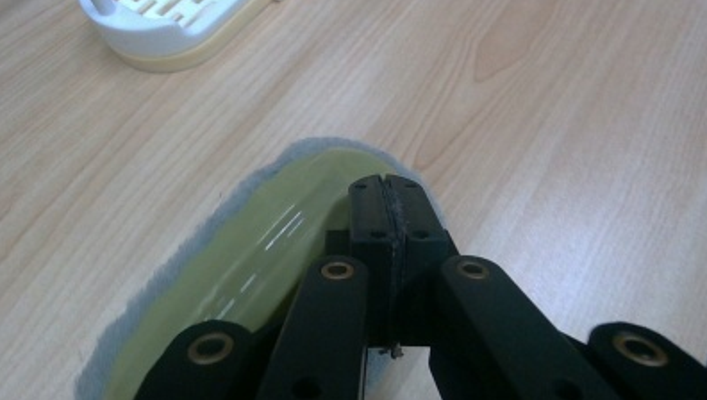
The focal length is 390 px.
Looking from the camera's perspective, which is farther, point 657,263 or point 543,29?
point 543,29

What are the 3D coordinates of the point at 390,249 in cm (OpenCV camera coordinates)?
(0.8, 1.0, 8.3)

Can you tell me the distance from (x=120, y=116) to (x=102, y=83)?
0.080 feet

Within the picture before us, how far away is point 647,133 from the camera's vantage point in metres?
0.18

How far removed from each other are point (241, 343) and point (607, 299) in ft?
0.48

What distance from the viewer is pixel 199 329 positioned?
2.41 inches

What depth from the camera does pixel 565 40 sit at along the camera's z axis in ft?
0.65

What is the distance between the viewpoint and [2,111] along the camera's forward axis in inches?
7.16

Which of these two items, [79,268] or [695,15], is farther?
[695,15]

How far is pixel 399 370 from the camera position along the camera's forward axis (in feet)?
0.45

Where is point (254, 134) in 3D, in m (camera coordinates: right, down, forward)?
(-0.046, -0.030, 0.177)

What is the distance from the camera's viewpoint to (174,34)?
0.17m

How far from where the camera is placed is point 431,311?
0.272ft

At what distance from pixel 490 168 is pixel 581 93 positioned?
0.210 ft

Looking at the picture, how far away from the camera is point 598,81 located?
7.43 inches

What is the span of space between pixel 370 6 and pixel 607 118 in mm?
131

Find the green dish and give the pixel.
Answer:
[263, 241]

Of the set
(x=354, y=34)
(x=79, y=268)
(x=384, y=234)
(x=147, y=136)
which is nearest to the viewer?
(x=384, y=234)
